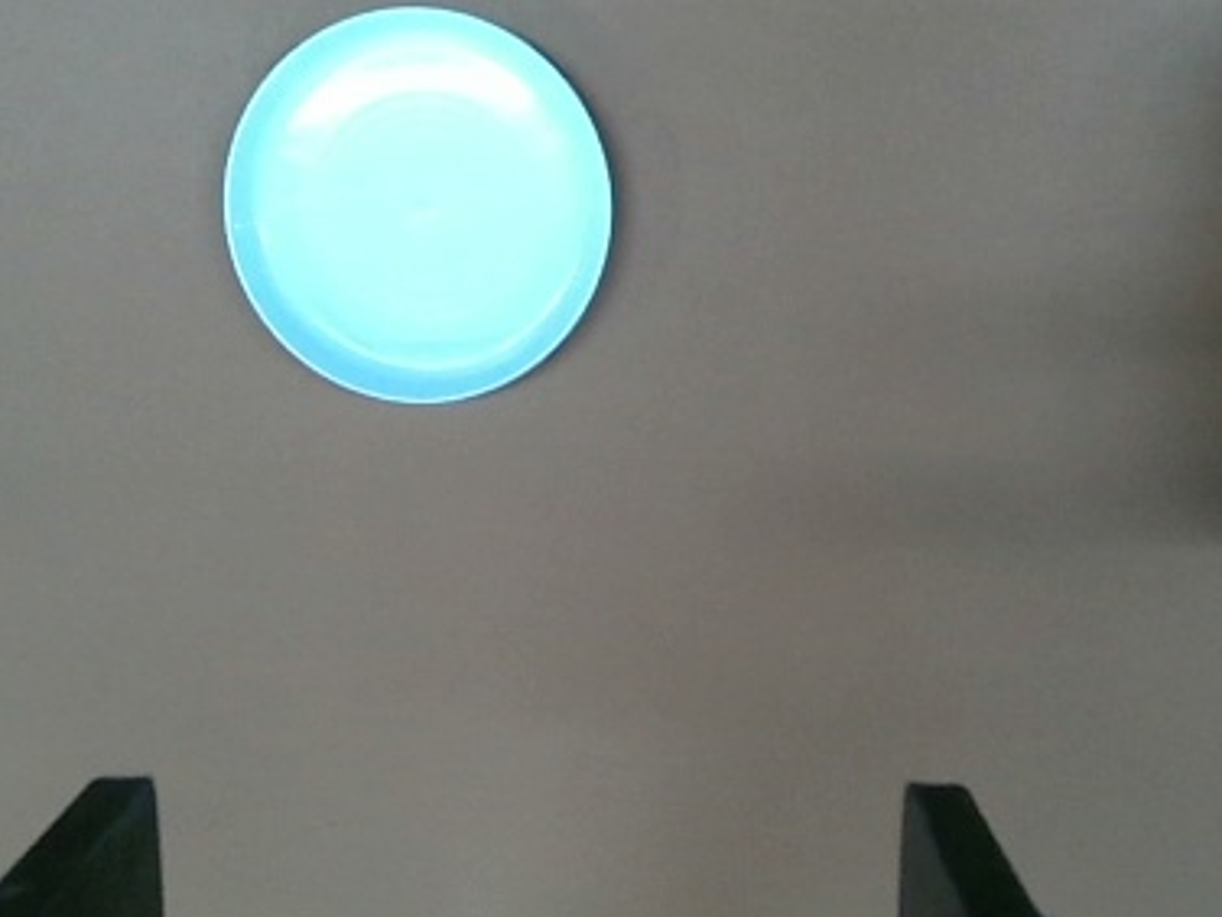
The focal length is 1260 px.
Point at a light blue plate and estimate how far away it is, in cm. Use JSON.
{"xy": [414, 183], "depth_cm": 60.4}
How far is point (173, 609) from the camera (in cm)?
65.6
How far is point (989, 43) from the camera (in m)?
0.581
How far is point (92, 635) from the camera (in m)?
0.662
